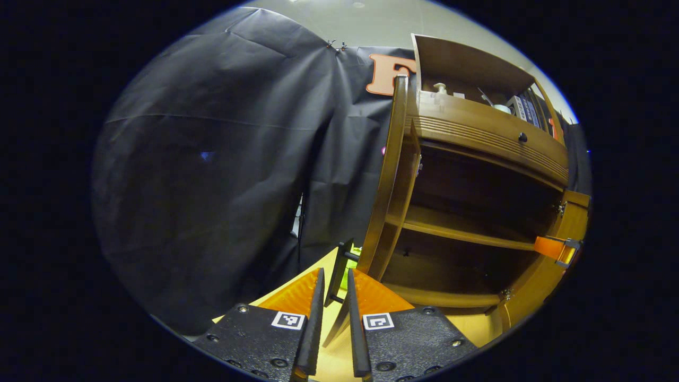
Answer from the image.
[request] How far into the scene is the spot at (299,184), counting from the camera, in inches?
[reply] 25.3in.
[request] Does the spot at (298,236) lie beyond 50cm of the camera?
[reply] Yes.
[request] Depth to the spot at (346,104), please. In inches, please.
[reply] 28.2in.
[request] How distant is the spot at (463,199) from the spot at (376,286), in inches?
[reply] 27.3in.
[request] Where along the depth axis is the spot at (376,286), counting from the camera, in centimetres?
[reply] 9.5cm.
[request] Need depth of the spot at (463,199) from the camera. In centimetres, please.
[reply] 57.5cm.
